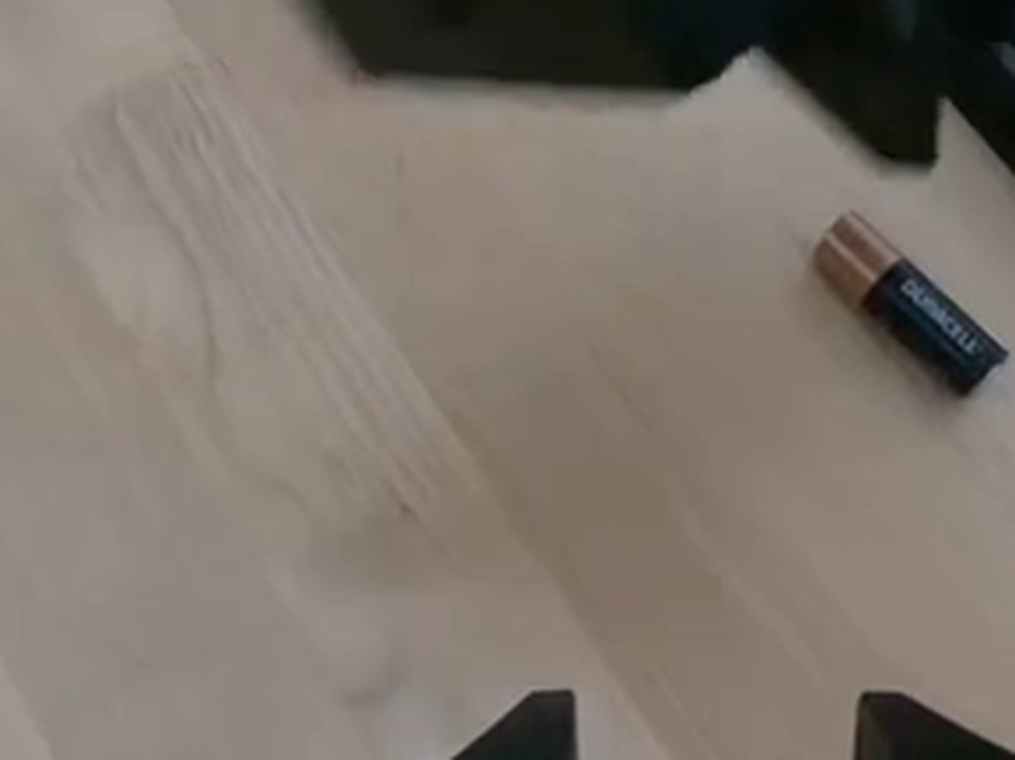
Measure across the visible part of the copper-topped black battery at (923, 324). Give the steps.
Actual size ≈ 4.8 cm
Opposite edges: (826, 233), (982, 379)
Size in the image = √((982 − 826)² + (379 − 233)²) = 214 px
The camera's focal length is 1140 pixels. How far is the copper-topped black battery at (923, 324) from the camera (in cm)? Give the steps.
Distance = focal length × actual size ÷ size in the image = 1140 × 4.8 ÷ 214 = 25.6 cm
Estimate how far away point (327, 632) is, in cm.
21.6
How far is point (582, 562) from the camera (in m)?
0.229
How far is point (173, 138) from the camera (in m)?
0.253
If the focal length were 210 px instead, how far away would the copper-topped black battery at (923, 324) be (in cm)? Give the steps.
Distance = focal length × actual size ÷ size in the image = 210 × 4.8 ÷ 214 = 4.7 cm
